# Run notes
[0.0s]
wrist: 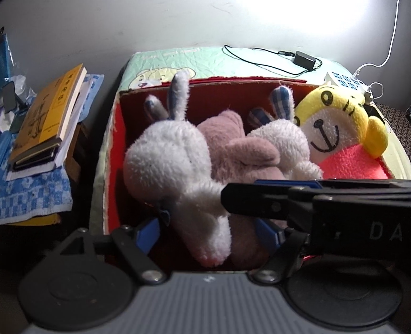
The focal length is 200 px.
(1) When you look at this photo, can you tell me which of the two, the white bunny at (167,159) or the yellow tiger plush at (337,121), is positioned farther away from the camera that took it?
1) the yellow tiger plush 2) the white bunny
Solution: 1
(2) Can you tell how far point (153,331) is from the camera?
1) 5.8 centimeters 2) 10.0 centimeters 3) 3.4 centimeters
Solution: 3
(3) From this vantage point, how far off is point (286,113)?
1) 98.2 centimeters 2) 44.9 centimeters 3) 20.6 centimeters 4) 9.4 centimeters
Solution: 3
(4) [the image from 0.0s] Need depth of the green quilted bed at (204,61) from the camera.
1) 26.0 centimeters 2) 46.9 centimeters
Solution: 2
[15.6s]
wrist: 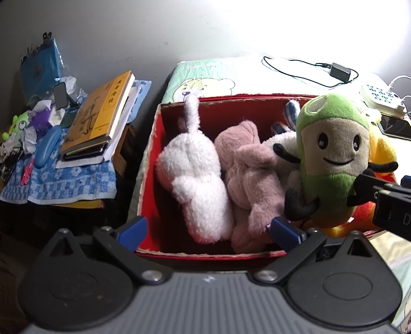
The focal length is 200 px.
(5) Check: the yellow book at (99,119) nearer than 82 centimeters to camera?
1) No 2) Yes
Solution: 2
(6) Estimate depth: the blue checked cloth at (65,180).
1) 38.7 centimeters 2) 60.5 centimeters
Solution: 1
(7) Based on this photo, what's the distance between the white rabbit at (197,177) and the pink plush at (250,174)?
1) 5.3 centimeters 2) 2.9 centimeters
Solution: 1
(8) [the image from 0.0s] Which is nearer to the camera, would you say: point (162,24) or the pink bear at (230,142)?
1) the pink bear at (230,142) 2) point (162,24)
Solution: 1
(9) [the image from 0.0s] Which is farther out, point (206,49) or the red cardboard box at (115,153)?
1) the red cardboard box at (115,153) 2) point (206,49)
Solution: 2
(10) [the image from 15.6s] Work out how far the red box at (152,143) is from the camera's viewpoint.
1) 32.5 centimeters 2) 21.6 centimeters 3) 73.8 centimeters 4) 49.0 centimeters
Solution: 2
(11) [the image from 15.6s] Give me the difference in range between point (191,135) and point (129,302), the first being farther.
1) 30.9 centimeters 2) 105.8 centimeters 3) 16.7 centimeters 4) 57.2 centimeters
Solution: 3
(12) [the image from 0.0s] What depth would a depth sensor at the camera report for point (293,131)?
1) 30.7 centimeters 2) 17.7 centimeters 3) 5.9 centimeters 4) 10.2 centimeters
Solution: 2
